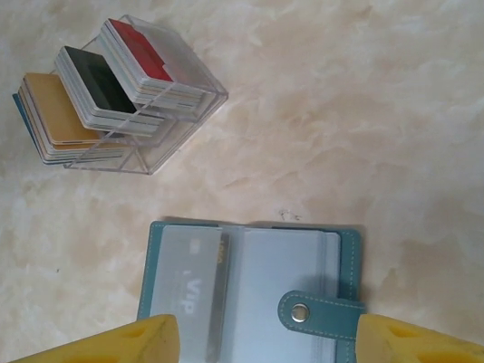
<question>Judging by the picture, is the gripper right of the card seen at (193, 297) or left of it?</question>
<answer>right</answer>
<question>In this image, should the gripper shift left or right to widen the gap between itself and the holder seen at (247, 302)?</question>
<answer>right</answer>
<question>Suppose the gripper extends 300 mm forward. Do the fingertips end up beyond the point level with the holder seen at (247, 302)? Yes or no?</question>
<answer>yes</answer>
